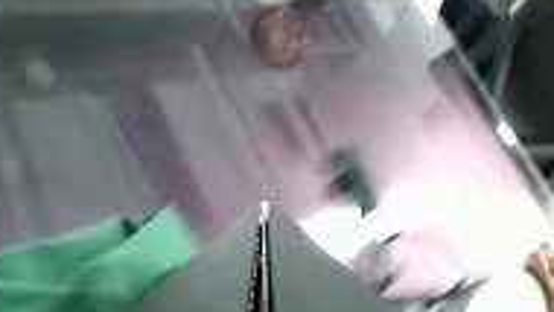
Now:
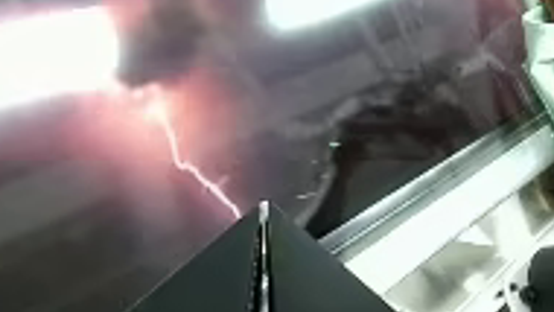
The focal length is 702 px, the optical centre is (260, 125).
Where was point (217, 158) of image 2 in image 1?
out of view
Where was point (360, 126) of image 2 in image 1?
out of view
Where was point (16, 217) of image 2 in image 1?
out of view
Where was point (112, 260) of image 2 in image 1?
out of view
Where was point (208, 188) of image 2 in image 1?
out of view
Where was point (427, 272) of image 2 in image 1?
out of view
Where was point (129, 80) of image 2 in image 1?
out of view
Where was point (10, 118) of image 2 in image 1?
out of view
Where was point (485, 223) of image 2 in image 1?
out of view
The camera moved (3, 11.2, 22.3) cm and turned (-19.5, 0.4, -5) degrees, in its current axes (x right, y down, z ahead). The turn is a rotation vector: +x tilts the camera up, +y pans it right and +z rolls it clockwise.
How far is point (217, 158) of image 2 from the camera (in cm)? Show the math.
Same point in image 1: out of view, so can't triangulate
Depth ~ 52.4 cm
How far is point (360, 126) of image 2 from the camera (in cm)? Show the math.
Same point in image 1: out of view, so can't triangulate
Depth ~ 63.1 cm
